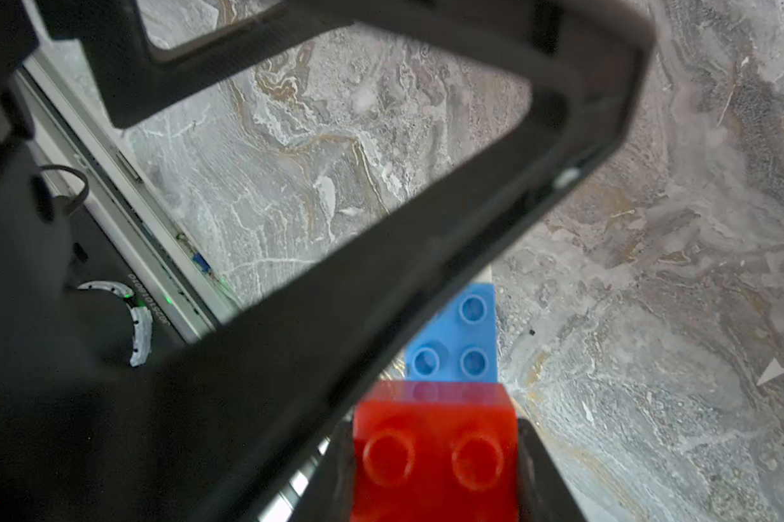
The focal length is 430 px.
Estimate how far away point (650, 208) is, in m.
0.279
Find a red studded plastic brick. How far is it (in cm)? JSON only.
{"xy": [433, 494], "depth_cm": 7.6}
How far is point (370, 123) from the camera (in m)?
0.303
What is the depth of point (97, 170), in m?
0.318
